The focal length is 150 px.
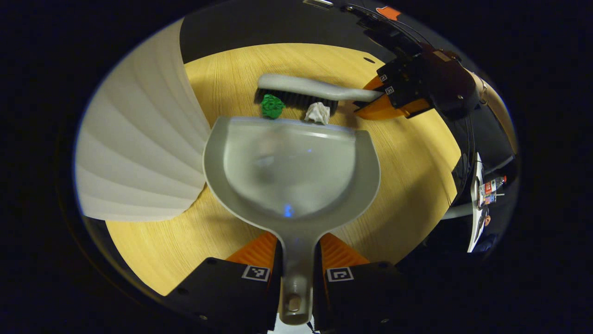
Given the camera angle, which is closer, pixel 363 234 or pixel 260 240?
pixel 260 240

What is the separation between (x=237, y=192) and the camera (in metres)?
0.14

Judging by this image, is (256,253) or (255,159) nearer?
(256,253)

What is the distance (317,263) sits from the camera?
0.08 meters

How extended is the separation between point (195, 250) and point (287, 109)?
23.7 cm

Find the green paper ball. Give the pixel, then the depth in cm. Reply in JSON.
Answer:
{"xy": [272, 105], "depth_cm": 15.6}

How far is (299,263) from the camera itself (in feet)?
0.30

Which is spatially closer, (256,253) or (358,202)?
(256,253)

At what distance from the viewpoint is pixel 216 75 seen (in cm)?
21.2

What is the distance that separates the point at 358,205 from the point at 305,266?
0.08 metres

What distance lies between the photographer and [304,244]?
103mm

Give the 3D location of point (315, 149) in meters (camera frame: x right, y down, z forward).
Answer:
(0.023, -0.027, 0.171)

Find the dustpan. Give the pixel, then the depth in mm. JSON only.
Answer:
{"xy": [291, 169], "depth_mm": 161}

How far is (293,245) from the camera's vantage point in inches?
4.01

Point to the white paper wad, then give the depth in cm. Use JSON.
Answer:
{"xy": [317, 112], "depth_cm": 16.3}

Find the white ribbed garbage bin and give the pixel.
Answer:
(139, 143)

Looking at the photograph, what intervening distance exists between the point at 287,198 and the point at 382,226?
0.439 ft

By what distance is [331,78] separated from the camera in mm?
246

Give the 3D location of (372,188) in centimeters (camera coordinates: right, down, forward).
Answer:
(7.8, 2.2, 13.7)

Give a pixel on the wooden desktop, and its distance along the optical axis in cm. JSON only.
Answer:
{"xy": [408, 176], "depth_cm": 18.8}

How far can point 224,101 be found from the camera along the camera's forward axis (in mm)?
186

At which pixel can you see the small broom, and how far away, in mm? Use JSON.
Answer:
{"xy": [309, 90], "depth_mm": 152}

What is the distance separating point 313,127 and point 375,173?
0.308 ft
